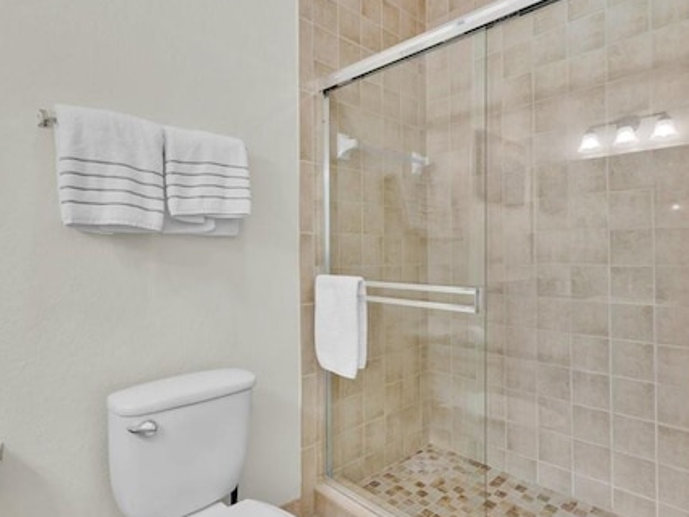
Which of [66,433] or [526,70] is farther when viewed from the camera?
[526,70]

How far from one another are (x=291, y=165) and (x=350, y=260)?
432 millimetres

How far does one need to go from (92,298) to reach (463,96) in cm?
131

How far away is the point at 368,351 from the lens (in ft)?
5.76

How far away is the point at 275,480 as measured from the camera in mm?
1671

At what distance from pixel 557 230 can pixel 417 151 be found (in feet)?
2.25

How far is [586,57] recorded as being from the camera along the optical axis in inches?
65.9

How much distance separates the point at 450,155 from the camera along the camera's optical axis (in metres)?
1.63

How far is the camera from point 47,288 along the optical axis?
4.01 ft

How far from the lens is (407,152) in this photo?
1719 millimetres

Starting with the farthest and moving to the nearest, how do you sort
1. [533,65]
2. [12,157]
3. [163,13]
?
[533,65] → [163,13] → [12,157]

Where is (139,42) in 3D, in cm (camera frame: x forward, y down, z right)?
(138, -64, -60)

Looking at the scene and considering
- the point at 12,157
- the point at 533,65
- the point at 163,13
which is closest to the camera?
the point at 12,157

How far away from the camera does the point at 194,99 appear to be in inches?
58.3

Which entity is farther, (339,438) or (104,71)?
(339,438)

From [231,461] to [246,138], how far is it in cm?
105

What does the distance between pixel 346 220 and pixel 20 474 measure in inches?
49.1

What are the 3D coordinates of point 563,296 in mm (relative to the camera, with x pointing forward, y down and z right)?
(1820, 159, 920)

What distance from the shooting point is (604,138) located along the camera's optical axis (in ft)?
5.56

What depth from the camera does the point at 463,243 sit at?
1528 mm

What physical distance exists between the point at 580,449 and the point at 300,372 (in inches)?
46.6

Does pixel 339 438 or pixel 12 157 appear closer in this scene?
pixel 12 157

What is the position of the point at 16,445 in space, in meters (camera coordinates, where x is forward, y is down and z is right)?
(1.18, 0.47, -0.82)
